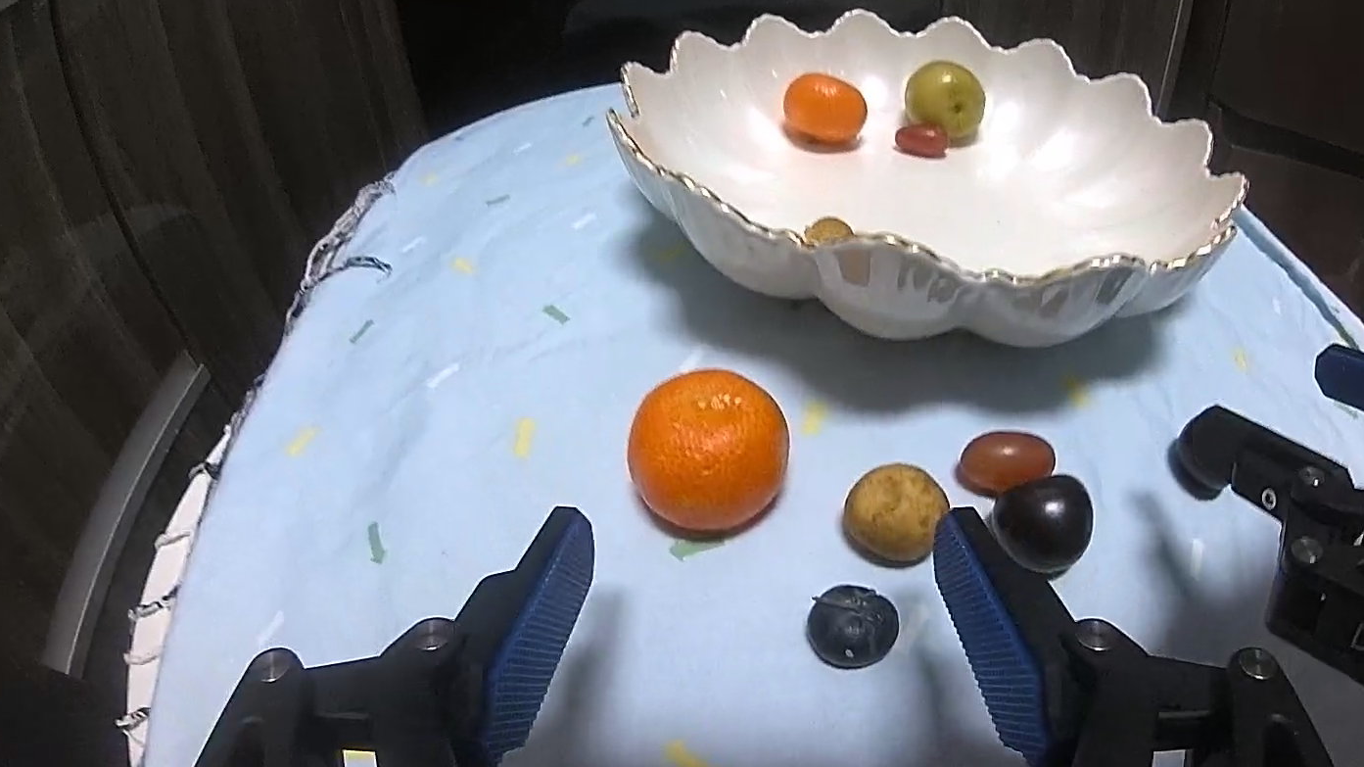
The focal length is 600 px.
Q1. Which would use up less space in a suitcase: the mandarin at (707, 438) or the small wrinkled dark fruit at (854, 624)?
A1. The small wrinkled dark fruit

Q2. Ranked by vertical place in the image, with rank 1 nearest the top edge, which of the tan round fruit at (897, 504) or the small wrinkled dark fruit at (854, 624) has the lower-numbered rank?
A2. The tan round fruit

